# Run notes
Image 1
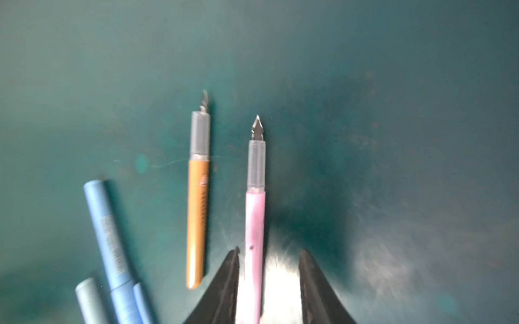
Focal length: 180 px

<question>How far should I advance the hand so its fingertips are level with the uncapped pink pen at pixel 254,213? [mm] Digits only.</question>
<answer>23</answer>
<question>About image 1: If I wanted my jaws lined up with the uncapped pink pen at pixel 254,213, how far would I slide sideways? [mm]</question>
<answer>left: 7</answer>
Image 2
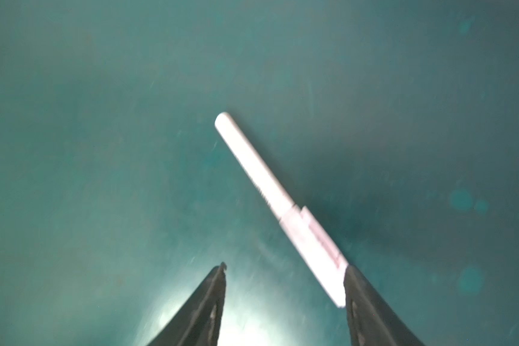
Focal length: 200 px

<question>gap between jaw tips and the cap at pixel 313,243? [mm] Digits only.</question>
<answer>35</answer>
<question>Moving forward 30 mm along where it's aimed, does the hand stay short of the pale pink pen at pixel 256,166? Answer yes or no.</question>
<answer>yes</answer>
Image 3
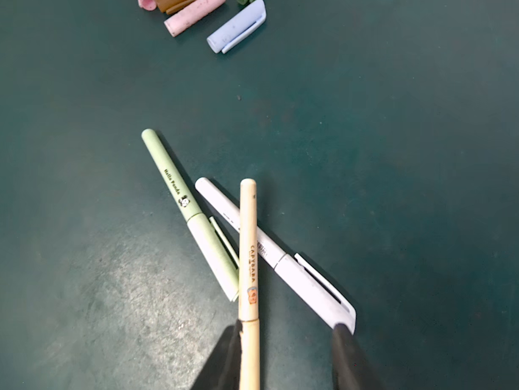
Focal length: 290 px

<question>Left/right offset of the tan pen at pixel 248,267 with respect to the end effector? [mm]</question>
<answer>left: 21</answer>
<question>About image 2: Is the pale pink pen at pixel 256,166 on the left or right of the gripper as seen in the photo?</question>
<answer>left</answer>
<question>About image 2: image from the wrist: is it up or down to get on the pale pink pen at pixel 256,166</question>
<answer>up</answer>
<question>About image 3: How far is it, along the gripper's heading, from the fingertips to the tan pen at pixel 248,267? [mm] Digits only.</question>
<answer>70</answer>
